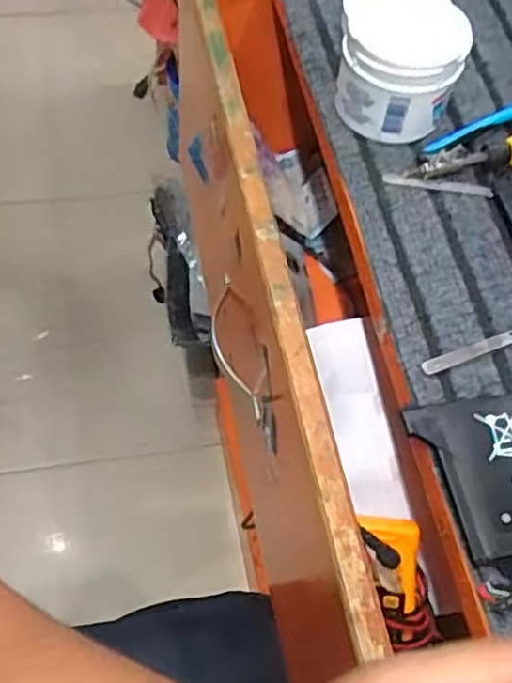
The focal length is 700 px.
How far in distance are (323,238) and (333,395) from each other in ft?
0.745

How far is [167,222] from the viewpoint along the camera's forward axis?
129.6 centimetres

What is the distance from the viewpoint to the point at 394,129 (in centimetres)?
49.0

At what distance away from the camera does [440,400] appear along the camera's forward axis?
384 millimetres

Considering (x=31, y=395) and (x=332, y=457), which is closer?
(x=332, y=457)

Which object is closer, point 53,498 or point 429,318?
point 429,318

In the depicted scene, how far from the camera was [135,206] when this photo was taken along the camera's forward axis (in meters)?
1.510

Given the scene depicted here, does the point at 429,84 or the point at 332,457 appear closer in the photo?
the point at 332,457

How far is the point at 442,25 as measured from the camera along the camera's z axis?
497mm

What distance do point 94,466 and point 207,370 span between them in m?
0.269

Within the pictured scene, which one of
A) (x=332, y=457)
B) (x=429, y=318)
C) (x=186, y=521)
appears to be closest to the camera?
(x=332, y=457)

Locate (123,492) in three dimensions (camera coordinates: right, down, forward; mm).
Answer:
(-226, 259, 1166)

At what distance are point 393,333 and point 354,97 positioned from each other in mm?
168

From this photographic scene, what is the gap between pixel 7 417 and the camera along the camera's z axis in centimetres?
123.7

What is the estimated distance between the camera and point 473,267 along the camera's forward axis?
1.461 ft

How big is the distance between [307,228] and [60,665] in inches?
19.83

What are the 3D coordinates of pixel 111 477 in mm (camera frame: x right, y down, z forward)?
(-249, 235, 1179)

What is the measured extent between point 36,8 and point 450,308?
181.0cm

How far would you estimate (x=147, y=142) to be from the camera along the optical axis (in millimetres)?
1620

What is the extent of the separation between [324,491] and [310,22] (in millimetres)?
376

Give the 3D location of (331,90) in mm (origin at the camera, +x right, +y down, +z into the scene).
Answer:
(50, -165, 524)

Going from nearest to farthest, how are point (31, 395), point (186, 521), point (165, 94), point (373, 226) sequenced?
1. point (373, 226)
2. point (186, 521)
3. point (31, 395)
4. point (165, 94)

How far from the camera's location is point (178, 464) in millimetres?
1200
